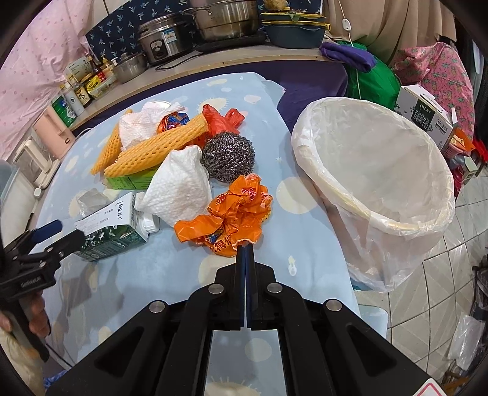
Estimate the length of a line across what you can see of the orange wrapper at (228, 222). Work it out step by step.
Actual size ≈ 8.6 cm
Opposite edges: (199, 244), (268, 194)
Size in pixels = √((268 - 199)² + (244 - 194)²) = 85 px
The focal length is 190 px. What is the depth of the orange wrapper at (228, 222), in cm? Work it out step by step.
Distance from the camera = focal length × actual size / size in pixels = 190 × 8.6 / 85 = 19.2 cm
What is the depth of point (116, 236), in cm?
17.0
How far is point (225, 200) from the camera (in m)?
0.17
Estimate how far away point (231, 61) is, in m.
0.44
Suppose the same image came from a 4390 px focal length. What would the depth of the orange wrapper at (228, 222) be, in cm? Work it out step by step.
Distance from the camera = focal length × actual size / size in pixels = 4390 × 8.6 / 85 = 444.2 cm
